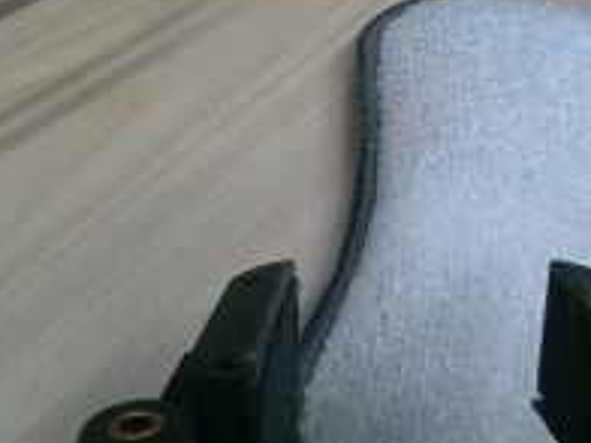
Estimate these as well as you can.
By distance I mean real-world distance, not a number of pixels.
Question: distance from the spot at pixel (x=110, y=116) to the spot at pixel (x=547, y=22)? A rough figure will do. Spell it out.
Answer: twelve centimetres

Question: So how far away from us is the spot at pixel (x=110, y=116) in this picture? A rough figure will do. Spell it out.
Answer: seventeen centimetres

Question: farther from camera: the spot at pixel (x=360, y=131) than the spot at pixel (x=125, y=390)? Write 1 for yes and 0 for no.
Answer: 1

Question: Please report the distance between the lens and the spot at pixel (x=547, y=22). A rough figure will do. Spell it out.
Answer: eighteen centimetres

Question: Compared with the spot at pixel (x=357, y=278), is the spot at pixel (x=191, y=94) farther from the camera? Write 1 for yes and 0 for no.
Answer: 1

Question: At what distance from the camera does the spot at pixel (x=91, y=339) appear? A rough figure will do. Spell it out.
Answer: fourteen centimetres

Question: I want to know how far the spot at pixel (x=125, y=390) is from the spot at pixel (x=360, y=131). A rough figure will do. Spell it out.
Answer: nine centimetres

